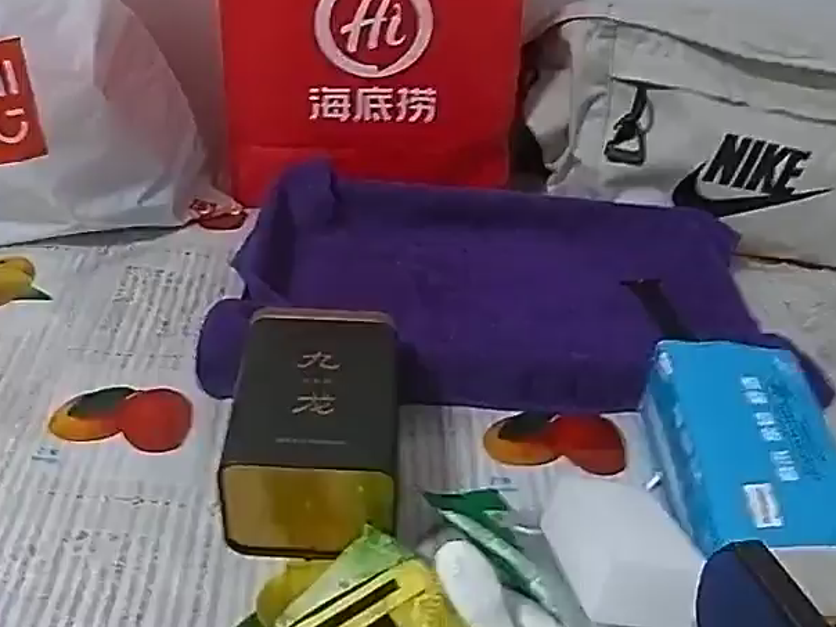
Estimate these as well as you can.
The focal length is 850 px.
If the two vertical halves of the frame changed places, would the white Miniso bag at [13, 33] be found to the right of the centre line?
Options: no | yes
yes
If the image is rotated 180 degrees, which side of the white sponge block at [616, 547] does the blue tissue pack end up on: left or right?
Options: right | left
left
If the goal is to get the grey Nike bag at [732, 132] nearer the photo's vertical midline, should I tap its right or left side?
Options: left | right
right
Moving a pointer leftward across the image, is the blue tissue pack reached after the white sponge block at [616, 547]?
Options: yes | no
no
